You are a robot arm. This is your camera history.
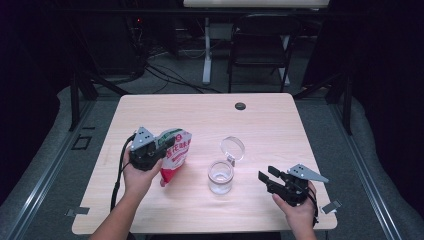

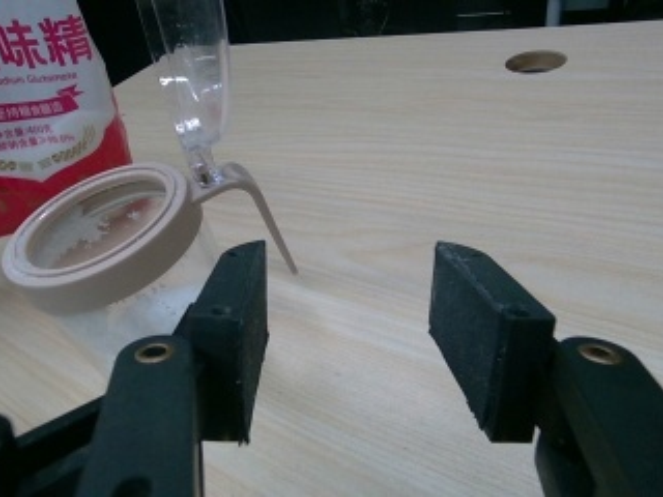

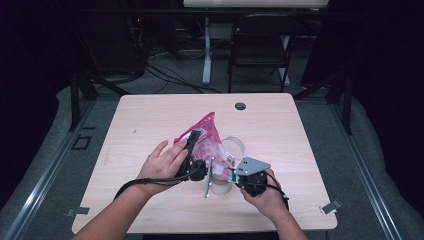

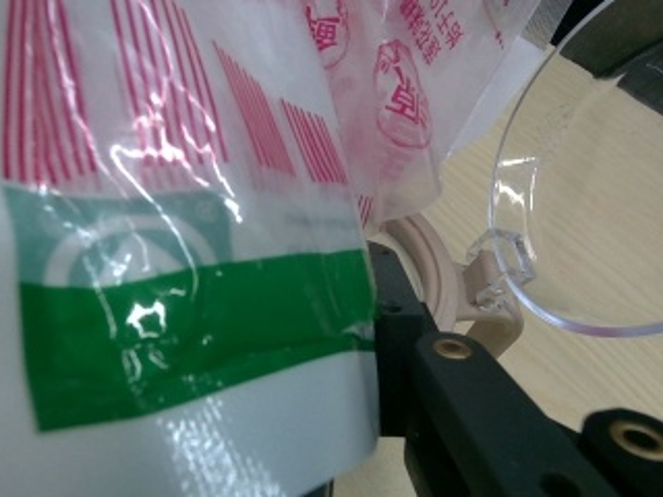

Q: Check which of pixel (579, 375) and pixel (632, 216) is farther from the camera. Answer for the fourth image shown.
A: Pixel (632, 216).
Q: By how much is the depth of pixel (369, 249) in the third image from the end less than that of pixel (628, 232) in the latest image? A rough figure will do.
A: 5 centimeters.
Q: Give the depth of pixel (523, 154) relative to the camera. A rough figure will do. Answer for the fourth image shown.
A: ~13 centimeters.
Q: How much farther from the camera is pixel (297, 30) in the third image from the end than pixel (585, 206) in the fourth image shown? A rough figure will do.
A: 124 centimeters.
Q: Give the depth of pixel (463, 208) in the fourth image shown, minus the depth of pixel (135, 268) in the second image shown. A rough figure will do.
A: 14 centimeters.
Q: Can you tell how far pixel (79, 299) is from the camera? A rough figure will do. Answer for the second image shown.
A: ~16 centimeters.
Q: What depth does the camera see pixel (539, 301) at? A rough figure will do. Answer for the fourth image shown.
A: ~12 centimeters.
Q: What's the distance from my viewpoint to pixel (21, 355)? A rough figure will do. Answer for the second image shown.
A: ~26 centimeters.
